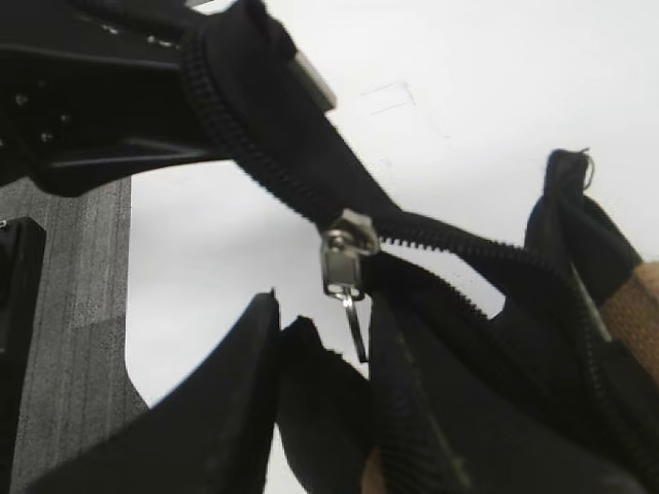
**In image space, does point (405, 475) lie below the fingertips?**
Yes.

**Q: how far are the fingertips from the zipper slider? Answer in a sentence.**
The gap from the gripper tips to the zipper slider is around 3.9 centimetres.

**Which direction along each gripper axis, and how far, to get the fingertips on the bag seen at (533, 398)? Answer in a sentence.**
In gripper coordinates, the offset from the fingertips to the bag seen at (533, 398) is 4.3 centimetres to the right, 0.3 centimetres down and 1.9 centimetres back.

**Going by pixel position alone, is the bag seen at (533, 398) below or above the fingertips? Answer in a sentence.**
The bag seen at (533, 398) appears below the fingertips in the picture.

